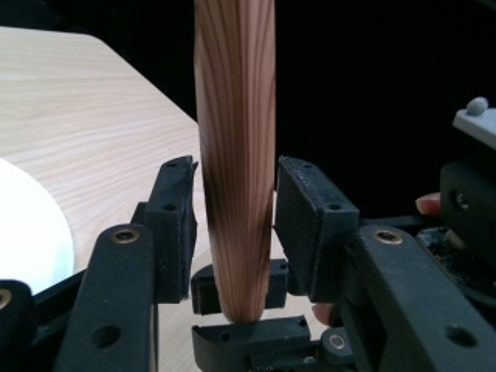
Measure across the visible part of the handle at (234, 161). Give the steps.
True span ≈ 1.9 cm
Opposite edges: (202, 161), (275, 161)
Span in the image = 275 − 202 = 73 px
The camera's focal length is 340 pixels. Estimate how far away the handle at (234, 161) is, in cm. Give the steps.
Distance = focal length × true span ÷ span in the image = 340 × 1.9 ÷ 73 = 8.8 cm
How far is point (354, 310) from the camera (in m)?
0.073
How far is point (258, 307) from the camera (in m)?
0.117
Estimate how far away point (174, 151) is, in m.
0.429
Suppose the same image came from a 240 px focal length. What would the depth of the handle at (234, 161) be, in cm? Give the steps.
Distance = focal length × true span ÷ span in the image = 240 × 1.9 ÷ 73 = 6.2 cm
